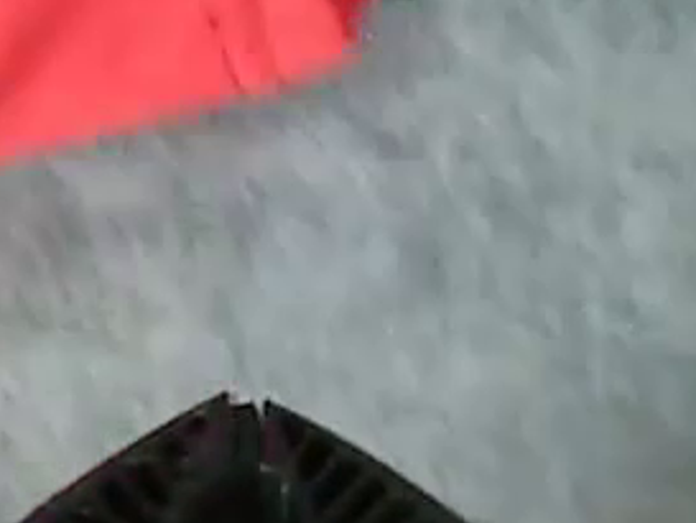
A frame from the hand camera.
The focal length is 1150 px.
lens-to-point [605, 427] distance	8 inches
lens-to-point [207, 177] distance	7 inches
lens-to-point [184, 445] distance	5 inches
